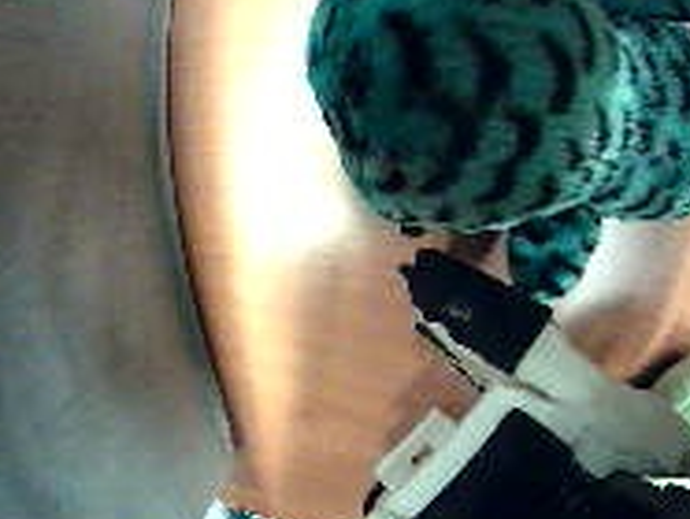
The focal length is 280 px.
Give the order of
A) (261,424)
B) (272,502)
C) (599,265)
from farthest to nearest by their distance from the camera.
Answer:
(272,502), (261,424), (599,265)

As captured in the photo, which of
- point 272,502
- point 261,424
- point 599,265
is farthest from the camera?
point 272,502

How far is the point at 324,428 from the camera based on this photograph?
0.142 meters

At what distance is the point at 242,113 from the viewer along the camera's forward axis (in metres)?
0.108

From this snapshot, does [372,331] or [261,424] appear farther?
[261,424]

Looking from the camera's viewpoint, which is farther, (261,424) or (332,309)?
(261,424)

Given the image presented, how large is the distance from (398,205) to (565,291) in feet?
0.206

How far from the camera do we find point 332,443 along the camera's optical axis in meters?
0.144

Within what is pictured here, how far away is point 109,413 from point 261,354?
0.077 metres

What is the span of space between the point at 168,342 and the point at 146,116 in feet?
0.336

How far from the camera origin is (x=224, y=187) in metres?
0.117

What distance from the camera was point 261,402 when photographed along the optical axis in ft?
0.474

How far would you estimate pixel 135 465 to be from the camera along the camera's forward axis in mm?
76

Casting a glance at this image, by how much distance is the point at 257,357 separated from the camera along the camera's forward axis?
0.447ft

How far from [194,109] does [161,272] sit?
76mm

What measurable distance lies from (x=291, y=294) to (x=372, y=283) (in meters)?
0.037

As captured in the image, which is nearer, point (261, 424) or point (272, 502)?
point (261, 424)

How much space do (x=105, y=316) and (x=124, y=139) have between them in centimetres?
7.0

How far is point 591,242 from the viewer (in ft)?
0.231

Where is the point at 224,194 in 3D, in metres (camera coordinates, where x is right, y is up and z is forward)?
(-0.053, 0.030, 0.118)

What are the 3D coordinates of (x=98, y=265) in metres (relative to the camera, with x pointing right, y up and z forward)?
(-0.088, 0.001, 0.079)

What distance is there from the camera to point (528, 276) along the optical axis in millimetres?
82

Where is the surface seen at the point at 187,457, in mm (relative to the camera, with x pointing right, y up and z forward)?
(-82, -100, 108)
